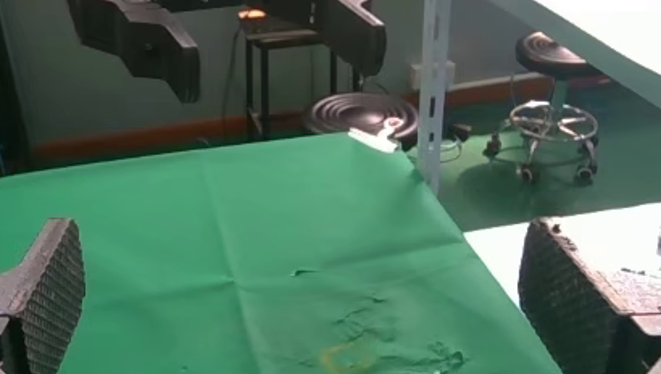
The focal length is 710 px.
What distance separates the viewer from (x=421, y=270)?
70.8 centimetres

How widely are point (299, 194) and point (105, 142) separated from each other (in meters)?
1.868

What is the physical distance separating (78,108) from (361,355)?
2.080 metres

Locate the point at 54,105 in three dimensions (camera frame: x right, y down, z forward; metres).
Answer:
(-0.972, -0.286, 2.392)

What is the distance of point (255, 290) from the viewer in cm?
68.0

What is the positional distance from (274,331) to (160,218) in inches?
9.00

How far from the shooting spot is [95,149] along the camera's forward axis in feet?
8.252

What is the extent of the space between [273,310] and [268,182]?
0.225 m

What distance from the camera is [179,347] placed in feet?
2.014

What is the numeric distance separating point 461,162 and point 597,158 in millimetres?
470

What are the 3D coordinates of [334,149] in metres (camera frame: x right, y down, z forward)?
(0.003, -0.048, 0.914)

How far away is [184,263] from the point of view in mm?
715

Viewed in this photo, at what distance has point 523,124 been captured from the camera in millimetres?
2384

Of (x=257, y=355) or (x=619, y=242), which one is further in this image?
(x=619, y=242)

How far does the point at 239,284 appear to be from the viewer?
27.03 inches

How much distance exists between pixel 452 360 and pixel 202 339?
218mm

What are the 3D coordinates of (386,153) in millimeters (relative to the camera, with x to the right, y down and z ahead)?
(68, -41, 904)

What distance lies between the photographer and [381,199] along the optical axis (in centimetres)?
81.8

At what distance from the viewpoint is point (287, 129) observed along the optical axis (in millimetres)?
2538
